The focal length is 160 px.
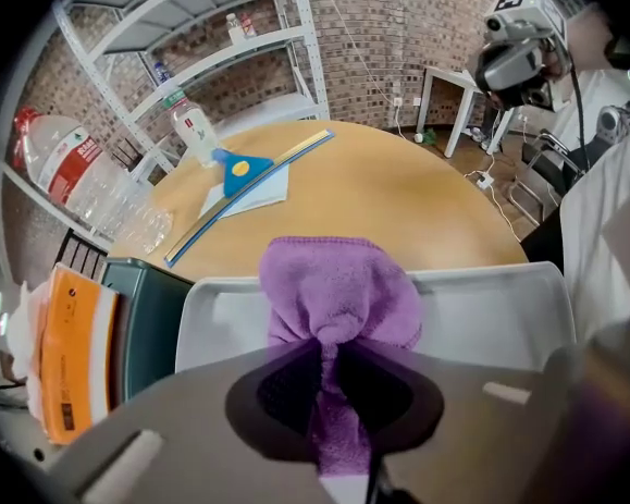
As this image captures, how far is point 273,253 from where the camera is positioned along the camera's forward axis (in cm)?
10.1

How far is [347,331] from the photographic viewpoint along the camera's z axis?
3.39 inches

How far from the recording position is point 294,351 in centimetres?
7.4

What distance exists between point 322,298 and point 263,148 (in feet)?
1.015

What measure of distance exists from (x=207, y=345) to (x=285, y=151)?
291mm

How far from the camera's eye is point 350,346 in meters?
0.080

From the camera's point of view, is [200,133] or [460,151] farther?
[460,151]

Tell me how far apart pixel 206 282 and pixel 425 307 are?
7.16 inches

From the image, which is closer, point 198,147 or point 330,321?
point 330,321

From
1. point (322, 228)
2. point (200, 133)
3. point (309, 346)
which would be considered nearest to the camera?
point (309, 346)

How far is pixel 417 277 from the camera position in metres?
0.104

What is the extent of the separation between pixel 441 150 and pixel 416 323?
176.0 centimetres

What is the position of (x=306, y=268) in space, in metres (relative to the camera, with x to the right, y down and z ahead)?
(-0.005, 0.009, 0.093)

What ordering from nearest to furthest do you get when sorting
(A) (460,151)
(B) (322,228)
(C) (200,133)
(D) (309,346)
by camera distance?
(D) (309,346) < (B) (322,228) < (C) (200,133) < (A) (460,151)

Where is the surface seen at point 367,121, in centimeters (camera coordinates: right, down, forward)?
(44.5, -118.2, 121.0)

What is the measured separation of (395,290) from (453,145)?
165.5cm

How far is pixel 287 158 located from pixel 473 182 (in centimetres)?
151.9

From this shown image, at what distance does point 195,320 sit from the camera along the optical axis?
0.127m

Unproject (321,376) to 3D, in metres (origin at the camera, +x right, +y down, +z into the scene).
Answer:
(0.003, 0.079, 0.089)

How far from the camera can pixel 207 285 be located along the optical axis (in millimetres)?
133

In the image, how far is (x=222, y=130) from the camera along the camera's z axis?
0.818 meters

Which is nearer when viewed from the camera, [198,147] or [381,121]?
[198,147]

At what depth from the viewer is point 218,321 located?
0.130 meters
